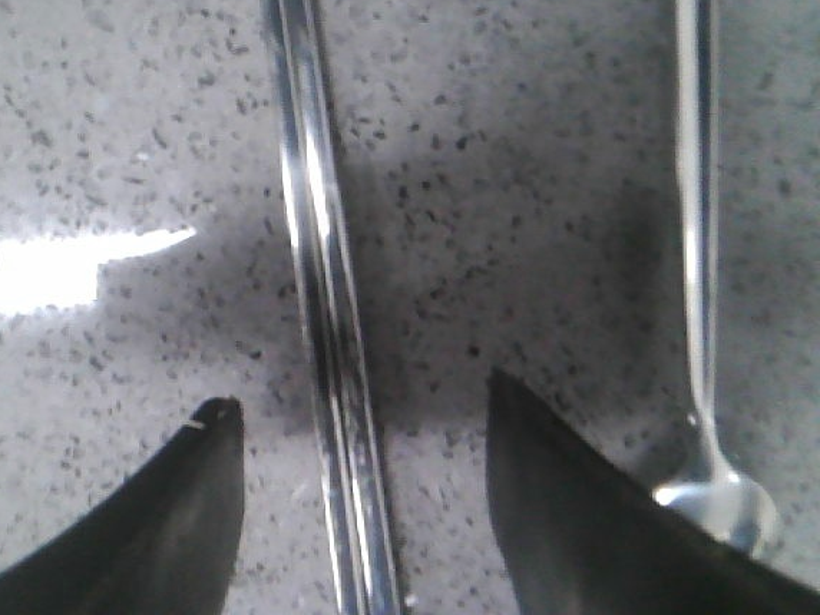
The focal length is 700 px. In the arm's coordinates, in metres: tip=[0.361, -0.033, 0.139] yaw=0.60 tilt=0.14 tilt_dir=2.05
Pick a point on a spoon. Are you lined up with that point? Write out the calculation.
Spoon: pixel (713, 493)
Spot straight below the gripper: (370, 385)
Error right in the image ≈ 0.071 m
Error up in the image ≈ -0.027 m
Image right, in the arm's axes = (cos(yaw), sin(yaw)) = (cos(0.60), sin(0.60)) = (0.825, 0.565)
Image up, in the arm's axes = (-sin(yaw), cos(yaw)) = (-0.565, 0.825)
Move = error right * image right + error up * image up = 0.071 * (0.825, 0.565) + (-0.027) * (-0.565, 0.825) = (0.074, 0.018) m
Target = tip + move = (0.361, -0.033) + (0.074, 0.018) = (0.435, -0.015) m
Length of the move = sqrt(0.074^2 + 0.018^2) = 0.076 m
Lined up (within 0.02 m)? 0.076 >= 0.02, so no
